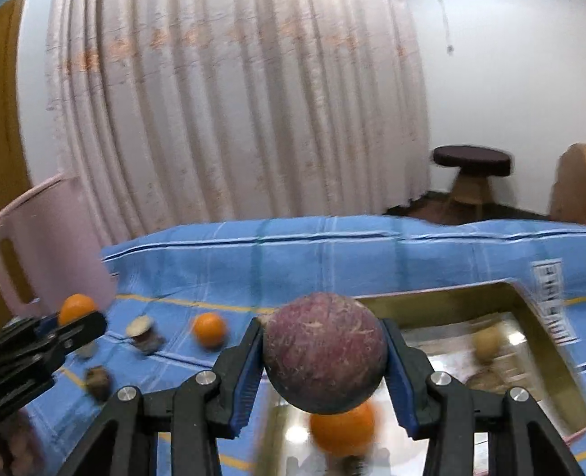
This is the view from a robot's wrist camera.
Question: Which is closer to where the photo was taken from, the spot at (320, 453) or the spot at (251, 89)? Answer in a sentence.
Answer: The spot at (320, 453) sits closer.

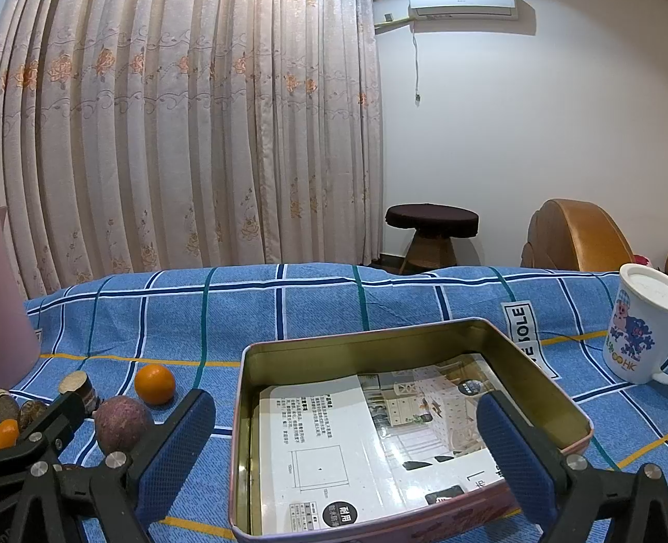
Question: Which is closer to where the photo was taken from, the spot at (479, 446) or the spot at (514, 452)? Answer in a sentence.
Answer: The spot at (514, 452) sits closer.

